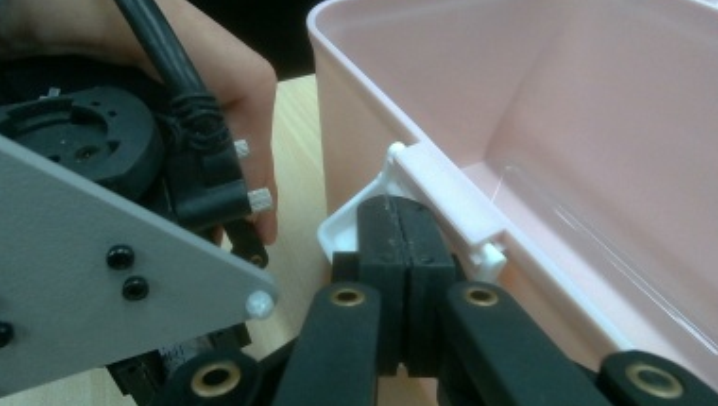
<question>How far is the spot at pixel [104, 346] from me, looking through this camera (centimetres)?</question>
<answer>Estimated at 6.5 centimetres.</answer>
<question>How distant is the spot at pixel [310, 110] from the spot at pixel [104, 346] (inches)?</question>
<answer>I'd say 11.0 inches.</answer>
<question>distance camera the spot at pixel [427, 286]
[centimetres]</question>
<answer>It's 8.0 centimetres away.</answer>
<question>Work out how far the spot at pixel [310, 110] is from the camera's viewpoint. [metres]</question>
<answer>Maybe 0.327 metres.</answer>
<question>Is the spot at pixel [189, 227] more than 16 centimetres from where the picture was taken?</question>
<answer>no</answer>
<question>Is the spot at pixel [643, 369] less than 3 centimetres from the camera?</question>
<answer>no</answer>
